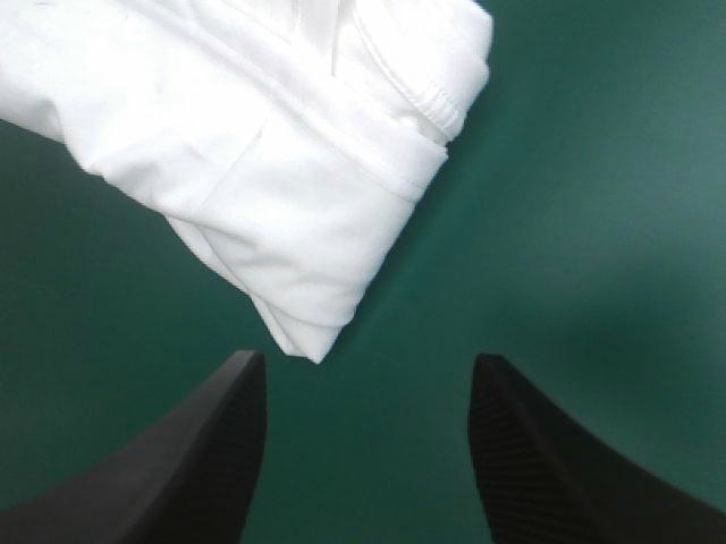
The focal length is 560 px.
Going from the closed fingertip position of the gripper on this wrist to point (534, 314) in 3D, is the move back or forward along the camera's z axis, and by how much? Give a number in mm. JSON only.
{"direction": "forward", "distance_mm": 74}

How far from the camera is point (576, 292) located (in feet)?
0.62

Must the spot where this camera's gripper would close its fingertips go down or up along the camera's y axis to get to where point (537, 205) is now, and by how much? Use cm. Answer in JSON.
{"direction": "up", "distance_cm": 4.6}

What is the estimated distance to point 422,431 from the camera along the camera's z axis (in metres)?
0.21

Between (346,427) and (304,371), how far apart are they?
0.095ft

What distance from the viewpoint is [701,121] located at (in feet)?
0.59

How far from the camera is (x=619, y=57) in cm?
19.2

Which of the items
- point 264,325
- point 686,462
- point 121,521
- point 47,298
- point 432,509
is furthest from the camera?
point 47,298

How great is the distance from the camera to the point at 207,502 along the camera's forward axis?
8.3 cm

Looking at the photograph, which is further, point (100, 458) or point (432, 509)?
point (100, 458)

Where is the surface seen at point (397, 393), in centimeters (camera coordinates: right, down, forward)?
(1.4, 5.7, 21.6)

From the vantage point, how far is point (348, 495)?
222mm

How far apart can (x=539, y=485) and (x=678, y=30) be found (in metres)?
0.17

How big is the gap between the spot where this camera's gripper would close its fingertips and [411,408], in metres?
0.10

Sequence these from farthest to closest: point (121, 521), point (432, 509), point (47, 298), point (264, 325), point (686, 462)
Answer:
point (47, 298) → point (264, 325) → point (432, 509) → point (686, 462) → point (121, 521)

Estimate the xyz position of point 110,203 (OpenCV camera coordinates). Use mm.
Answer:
(-132, -22, 295)

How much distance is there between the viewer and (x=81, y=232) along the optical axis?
30.5 cm

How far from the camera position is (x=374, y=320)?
0.732 ft

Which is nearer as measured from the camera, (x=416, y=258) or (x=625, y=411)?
(x=625, y=411)

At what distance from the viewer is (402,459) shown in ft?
0.70

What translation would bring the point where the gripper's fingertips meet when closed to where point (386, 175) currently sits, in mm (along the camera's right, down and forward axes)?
(6, -55, 58)

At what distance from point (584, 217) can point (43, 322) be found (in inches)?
11.30

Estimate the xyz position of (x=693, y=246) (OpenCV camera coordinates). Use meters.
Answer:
(0.103, 0.000, 0.177)

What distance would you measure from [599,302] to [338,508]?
12.8 cm

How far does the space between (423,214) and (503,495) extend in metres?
0.13

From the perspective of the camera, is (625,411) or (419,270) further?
(419,270)

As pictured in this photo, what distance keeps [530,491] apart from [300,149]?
0.434 feet
